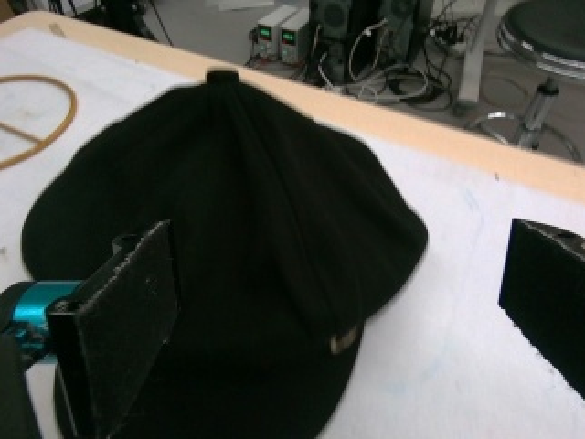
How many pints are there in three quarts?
Six pints
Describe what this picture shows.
A black cap lies on a white-covered table between two dark gripper fingers, with a stool and some electronic equipment in the background.
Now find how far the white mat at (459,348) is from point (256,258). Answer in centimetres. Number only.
13.8
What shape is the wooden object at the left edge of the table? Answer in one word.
Round
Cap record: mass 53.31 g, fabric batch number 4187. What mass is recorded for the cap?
53.31 g
